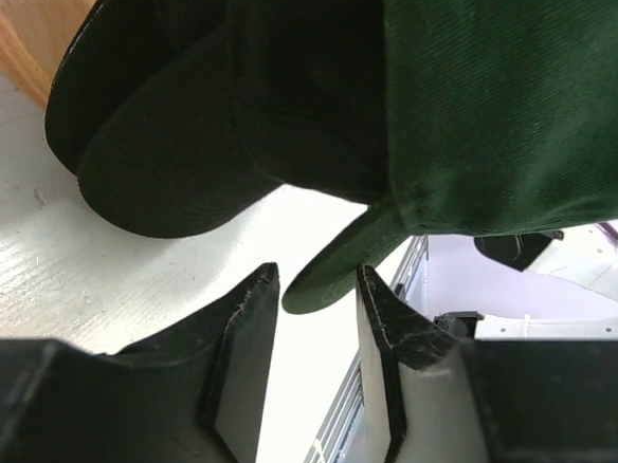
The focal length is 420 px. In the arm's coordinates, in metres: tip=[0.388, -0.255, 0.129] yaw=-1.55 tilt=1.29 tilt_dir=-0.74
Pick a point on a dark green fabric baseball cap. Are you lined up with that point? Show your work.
Dark green fabric baseball cap: at (532, 77)
Going straight down, the gripper lands at: (103, 252)
Offset right in the image ≈ -0.043 m, ignoring height (the point only appears right of the landing spot because of the viewpoint)
Offset up in the image ≈ 0.053 m
Image right, in the arm's axes = (cos(yaw), sin(yaw)) = (cos(-1.55), sin(-1.55)) = (0.021, -1.000)
Image up, in the arm's axes = (-sin(yaw), cos(yaw)) = (1.000, 0.021)
Move = offset right × image right + offset up × image up = -0.043 × (0.021, -1.000) + 0.053 × (1.000, 0.021) = (0.052, 0.044) m
Goal = tip + move = (0.388, -0.255) + (0.052, 0.044) = (0.440, -0.211) m
Length of the move = √(0.052² + 0.044²) = 0.068 m
Lined up (within 0.02 m)? 0.068 ≥ 0.02, so no
